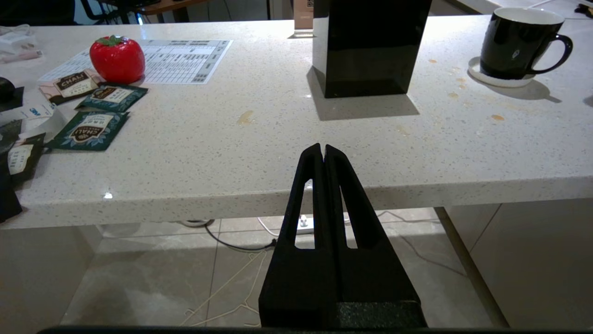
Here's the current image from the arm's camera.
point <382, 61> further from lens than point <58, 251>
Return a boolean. false
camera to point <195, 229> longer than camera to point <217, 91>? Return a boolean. true
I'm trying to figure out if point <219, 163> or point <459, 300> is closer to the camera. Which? point <219, 163>
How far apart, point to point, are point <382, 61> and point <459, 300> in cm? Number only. 104.0
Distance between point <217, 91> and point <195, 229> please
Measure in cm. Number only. 100.6
